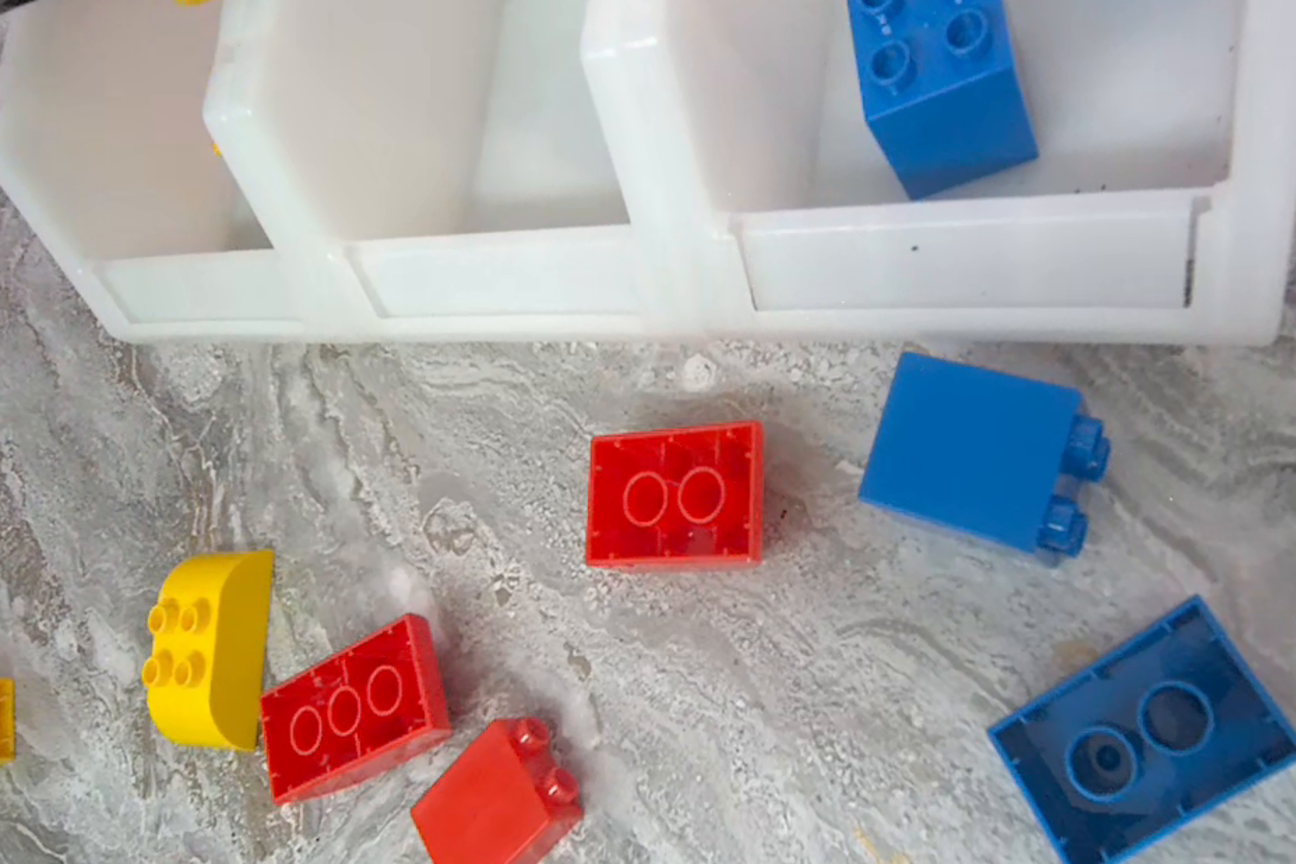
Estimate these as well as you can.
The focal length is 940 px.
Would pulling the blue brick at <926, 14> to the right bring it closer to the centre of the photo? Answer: no
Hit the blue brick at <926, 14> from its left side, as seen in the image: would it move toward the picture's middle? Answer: no
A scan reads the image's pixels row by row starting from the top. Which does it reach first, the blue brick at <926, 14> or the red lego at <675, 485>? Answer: the blue brick
